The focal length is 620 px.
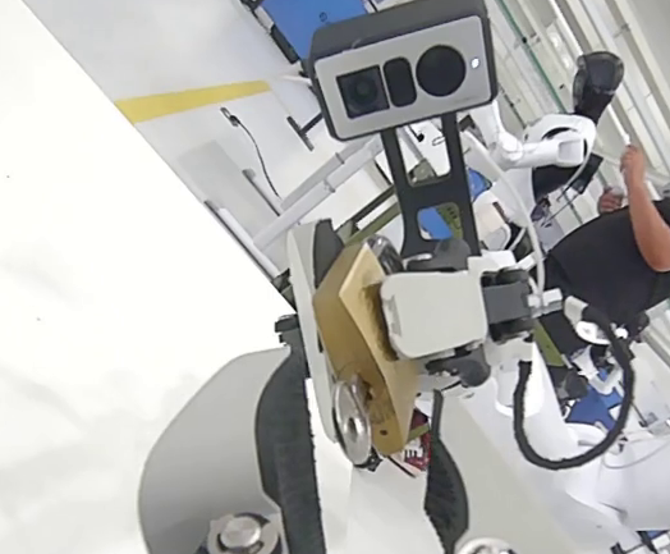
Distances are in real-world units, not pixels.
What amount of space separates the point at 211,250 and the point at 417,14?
16.78 inches

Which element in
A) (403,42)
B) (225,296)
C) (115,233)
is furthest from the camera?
(225,296)

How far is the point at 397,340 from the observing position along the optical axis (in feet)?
0.478

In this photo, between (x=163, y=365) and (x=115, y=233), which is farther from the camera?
(x=115, y=233)

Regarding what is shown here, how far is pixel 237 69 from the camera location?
4328 millimetres

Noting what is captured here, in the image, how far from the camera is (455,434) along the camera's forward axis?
0.375ft

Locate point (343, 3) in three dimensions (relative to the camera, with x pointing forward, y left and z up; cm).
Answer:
(543.0, -8.4, 215.5)

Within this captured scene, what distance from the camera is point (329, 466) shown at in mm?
531

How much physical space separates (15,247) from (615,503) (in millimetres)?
509

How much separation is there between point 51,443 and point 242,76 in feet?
13.935

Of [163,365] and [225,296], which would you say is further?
[225,296]

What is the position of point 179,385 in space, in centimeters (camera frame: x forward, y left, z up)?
(43.6, 10.9, -7.6)

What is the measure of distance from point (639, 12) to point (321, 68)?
583.2 cm

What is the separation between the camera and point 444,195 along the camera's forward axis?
282 mm

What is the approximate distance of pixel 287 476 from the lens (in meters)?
0.105

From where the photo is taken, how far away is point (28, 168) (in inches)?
18.30

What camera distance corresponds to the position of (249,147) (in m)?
3.537

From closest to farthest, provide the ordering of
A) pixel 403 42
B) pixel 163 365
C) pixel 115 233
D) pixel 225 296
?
pixel 403 42, pixel 163 365, pixel 115 233, pixel 225 296

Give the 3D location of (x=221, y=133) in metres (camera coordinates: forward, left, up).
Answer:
(3.306, 0.552, 0.691)

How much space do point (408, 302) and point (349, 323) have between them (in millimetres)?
18

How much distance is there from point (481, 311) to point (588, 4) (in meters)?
5.989

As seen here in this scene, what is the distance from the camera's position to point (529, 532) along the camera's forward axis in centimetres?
8.9
